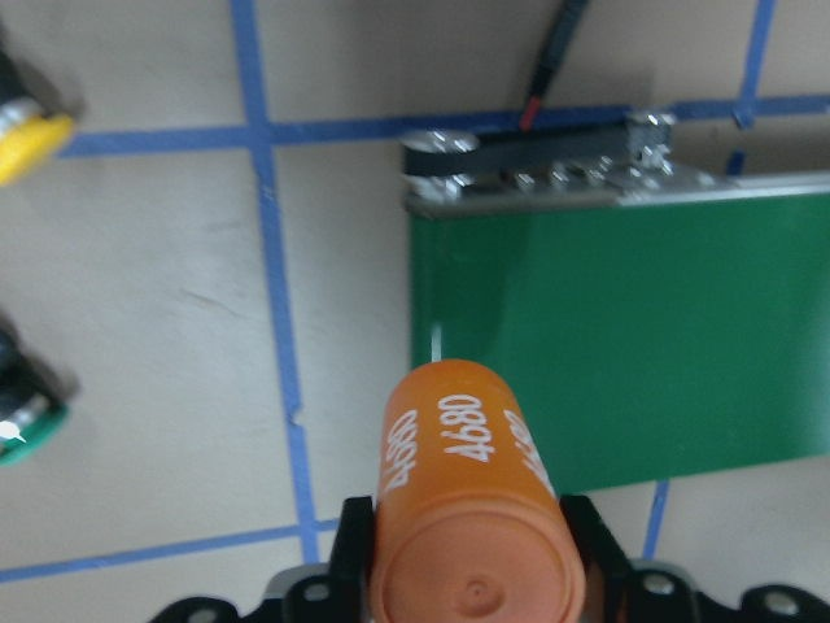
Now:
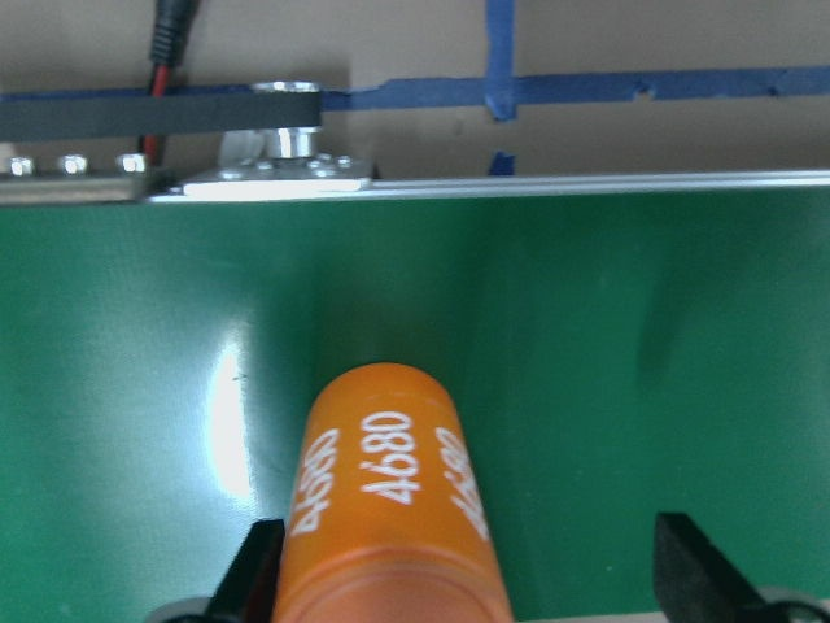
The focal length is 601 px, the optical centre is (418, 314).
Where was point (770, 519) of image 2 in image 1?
out of view
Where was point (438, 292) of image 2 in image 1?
[763, 255]
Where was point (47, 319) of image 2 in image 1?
[530, 283]
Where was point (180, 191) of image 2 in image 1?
[627, 196]
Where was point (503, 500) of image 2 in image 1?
[766, 389]
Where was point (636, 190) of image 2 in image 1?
out of view
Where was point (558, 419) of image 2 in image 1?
[810, 334]
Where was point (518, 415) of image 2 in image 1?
[788, 333]
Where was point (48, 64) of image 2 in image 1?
[447, 94]
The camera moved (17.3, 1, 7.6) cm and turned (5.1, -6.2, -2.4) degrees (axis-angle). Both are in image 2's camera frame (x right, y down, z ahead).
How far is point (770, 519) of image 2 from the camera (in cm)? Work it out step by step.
In image 1: out of view, so can't triangulate
Estimated depth: about 20.5 cm
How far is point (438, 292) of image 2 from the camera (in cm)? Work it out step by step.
In image 1: (763, 255)
Lens distortion: small
Without the rotation = (763, 255) rotated by (-5.1, 6.2, 2.4) degrees = (855, 323)
Parallax in x = 855 - 438 = 417 px
Pixels from centre = 855 - 418 = 437 px
Depth = (focal length * move right - pixels from centre * move ahead) / parallax = (601 * 17.3 - 437 * 7.6) / 417 = (10397.3 - 3321.2) / 417 = 7076.1 / 417 = 17.0 cm
